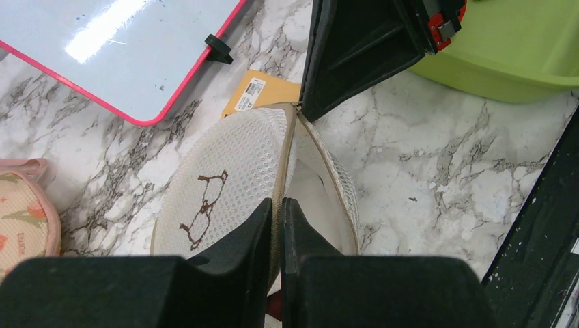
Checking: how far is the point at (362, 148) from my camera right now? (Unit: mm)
338mm
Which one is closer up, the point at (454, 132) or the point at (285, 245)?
the point at (285, 245)
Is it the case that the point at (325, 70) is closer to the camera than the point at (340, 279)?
no
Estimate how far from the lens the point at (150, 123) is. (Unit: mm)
336mm
